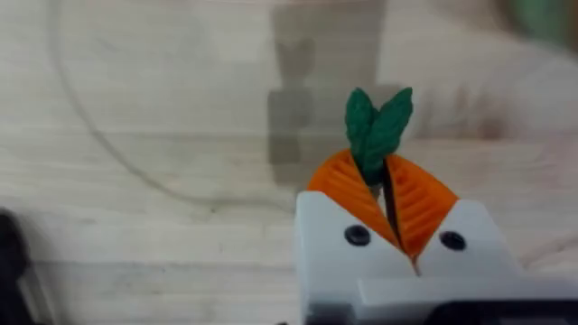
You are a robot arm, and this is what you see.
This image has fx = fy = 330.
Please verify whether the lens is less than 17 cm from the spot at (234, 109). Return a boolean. false
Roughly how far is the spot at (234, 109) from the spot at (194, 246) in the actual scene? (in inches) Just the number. 5
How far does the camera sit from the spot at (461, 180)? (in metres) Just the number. 0.30
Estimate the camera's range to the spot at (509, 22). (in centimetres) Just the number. 24
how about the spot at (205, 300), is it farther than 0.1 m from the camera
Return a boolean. true
